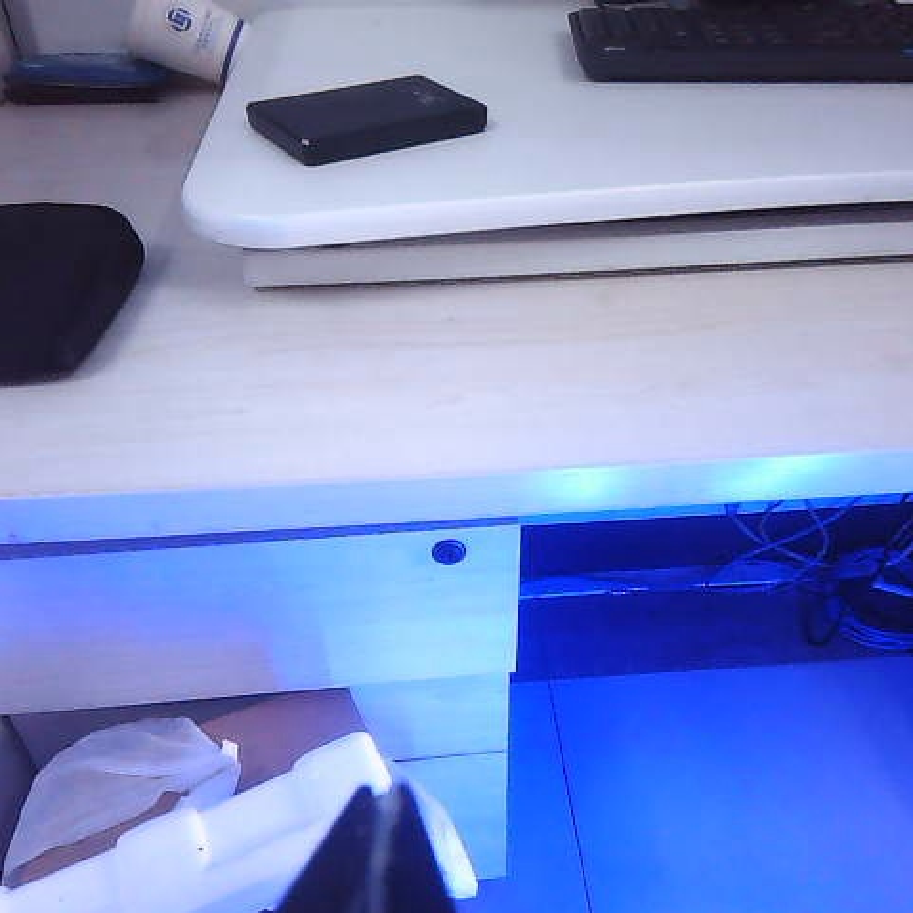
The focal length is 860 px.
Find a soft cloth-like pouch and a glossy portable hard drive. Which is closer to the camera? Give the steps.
Soft cloth-like pouch: at (8, 291), depth ~ 42.5 cm
Glossy portable hard drive: at (365, 119), depth ~ 48.5 cm
Depths: 42.5 < 48.5
Closer to the camera: soft cloth-like pouch
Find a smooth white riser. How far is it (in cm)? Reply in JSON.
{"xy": [648, 155], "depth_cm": 47.8}
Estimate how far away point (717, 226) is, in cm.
46.8
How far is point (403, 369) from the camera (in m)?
0.419
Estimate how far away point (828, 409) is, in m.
0.393
